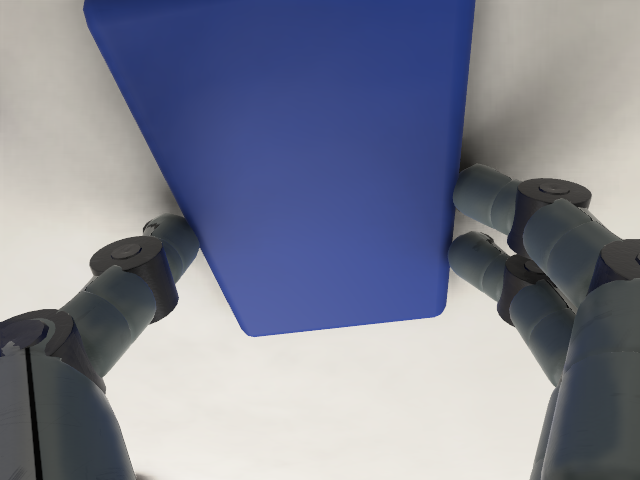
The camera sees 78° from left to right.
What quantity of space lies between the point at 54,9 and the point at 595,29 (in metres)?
0.133

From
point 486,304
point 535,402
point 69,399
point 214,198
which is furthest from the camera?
point 535,402

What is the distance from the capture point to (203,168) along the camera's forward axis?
109 millimetres

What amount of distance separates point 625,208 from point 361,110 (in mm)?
106

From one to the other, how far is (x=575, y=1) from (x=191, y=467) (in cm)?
36.1

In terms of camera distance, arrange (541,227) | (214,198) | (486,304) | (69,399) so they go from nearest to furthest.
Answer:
(69,399) < (541,227) < (214,198) < (486,304)

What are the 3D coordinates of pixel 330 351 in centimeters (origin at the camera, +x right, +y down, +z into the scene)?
(0.5, 5.6, 20.0)

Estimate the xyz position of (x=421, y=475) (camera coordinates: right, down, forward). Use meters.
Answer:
(0.085, 0.196, 0.331)

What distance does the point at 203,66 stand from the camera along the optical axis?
0.296ft

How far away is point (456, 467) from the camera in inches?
12.54

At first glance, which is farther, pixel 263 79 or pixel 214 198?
pixel 214 198

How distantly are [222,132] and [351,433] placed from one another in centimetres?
23.7

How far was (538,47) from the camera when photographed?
0.102 metres

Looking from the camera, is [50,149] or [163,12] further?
[50,149]

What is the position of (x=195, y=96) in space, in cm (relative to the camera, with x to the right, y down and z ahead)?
(-3.0, -3.4, 9.5)

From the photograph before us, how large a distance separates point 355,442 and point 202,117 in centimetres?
25.8

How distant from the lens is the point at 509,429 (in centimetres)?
26.8

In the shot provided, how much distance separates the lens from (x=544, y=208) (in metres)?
0.092

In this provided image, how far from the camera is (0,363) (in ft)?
0.232

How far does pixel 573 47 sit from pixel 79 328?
0.135 meters

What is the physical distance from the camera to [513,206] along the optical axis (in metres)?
0.101

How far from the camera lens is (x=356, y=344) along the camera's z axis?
19.6 cm

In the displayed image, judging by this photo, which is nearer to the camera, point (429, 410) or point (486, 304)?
point (486, 304)
